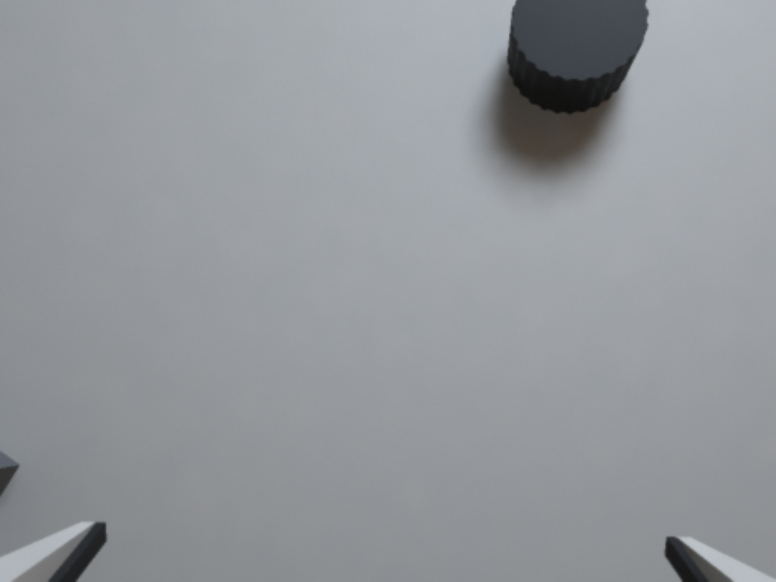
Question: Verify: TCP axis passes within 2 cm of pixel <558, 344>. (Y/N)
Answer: N

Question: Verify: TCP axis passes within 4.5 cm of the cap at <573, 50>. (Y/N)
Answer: N

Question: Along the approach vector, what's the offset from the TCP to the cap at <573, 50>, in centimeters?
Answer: Close to 5.4 cm.

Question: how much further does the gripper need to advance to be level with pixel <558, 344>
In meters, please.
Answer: 0.049 m forward.

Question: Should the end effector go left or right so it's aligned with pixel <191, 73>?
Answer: Left, I think.

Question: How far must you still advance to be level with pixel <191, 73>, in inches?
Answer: That'd be 3.5 in.

